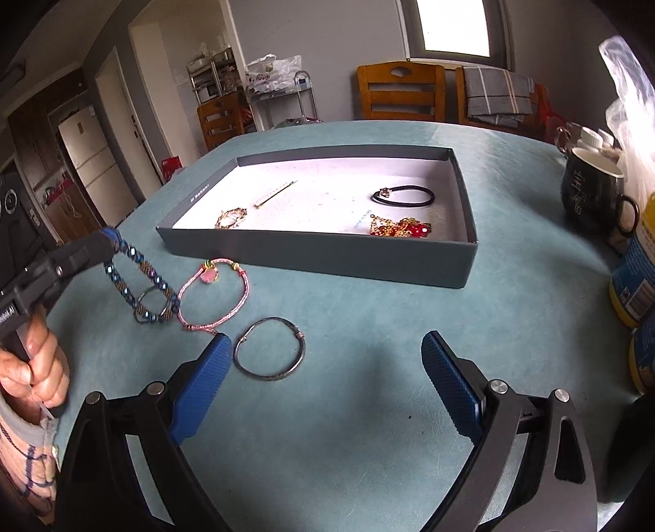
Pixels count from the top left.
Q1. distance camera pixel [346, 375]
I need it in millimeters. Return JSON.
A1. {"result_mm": 134}

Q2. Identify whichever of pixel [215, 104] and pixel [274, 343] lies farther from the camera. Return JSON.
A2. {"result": "pixel [215, 104]"}

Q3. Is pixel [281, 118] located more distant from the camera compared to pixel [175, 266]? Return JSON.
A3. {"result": true}

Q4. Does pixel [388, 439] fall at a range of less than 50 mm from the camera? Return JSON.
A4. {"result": false}

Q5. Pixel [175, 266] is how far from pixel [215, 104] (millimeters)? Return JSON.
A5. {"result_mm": 1659}

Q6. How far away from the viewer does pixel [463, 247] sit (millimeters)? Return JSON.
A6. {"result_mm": 131}

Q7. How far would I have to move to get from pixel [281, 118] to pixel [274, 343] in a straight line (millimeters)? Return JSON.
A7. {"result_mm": 1522}

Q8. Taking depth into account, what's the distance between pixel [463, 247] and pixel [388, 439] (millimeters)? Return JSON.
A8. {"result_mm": 113}

